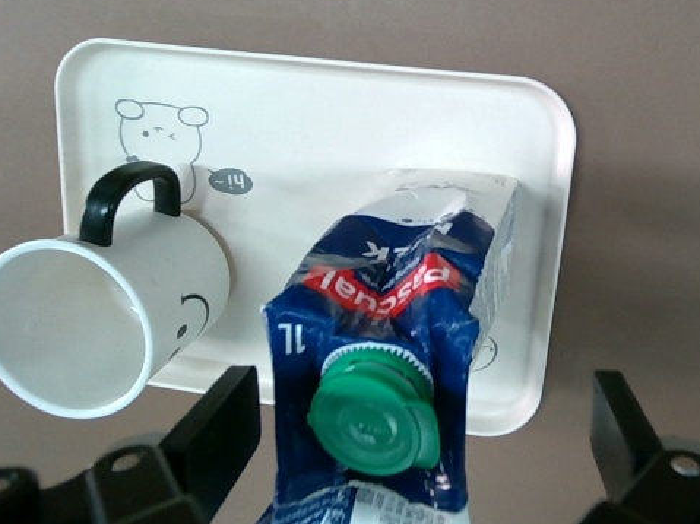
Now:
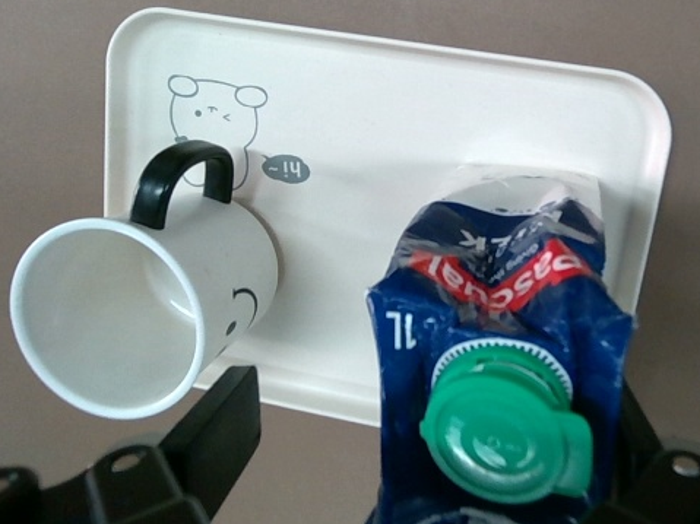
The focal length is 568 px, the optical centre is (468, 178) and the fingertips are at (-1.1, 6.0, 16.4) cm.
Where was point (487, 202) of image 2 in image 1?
[395, 213]
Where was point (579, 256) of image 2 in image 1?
[452, 266]
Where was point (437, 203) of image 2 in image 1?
[349, 217]
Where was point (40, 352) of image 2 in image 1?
[6, 363]
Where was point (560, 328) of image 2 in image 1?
[421, 332]
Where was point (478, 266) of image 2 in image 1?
[374, 276]
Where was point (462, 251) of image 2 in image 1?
[363, 263]
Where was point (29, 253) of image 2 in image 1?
out of view
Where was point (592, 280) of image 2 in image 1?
[451, 291]
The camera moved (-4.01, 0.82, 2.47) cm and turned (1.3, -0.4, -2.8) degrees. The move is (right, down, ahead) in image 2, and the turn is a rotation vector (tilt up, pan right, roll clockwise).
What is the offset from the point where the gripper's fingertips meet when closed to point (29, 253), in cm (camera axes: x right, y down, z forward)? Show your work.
In image 1: out of view, so can't triangulate
Depth: about 24.9 cm
Right of the camera: about -19.5 cm
Down from the camera: about 3.3 cm
Offset = (right, down, depth) - fingertips = (-19.5, 3.3, 24.9) - (-1.1, 6.0, 16.4) = (-18.4, -2.7, 8.5) cm
Is that point where the fingertips would close? no
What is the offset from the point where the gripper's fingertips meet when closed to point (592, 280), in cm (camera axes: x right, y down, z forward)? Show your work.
In image 1: (451, 291)
Lens distortion: small
With the camera's turn undone = (451, 291) rotated by (-1.3, 0.4, 2.8) degrees = (449, 304)
Parallax in x = 449 - 592 = -143 px
Pixels from centre = 449 - 468 = -19 px
Depth = (focal length * move right - pixels from centre * move ahead) / parallax = (568 * (-4.01) - (-19) * 2.47) / (-143) = (-2277.68 - (-46.93)) / (-143) = -2230.75 / (-143) = 15.6 cm
Right of the camera = (x - centre x) * depth / focal length = (592 - 468) * 15.6 / 568 = 3.4 cm
Down from the camera = (y - centre y) * depth / focal length = (280 - 178) * 15.6 / 568 = 2.8 cm
Offset = (right, down, depth) - fingertips = (3.4, 2.8, 15.6) - (-1.1, 6.0, 16.4) = (4.5, -3.2, -0.8) cm
Is that point where the fingertips would close? no
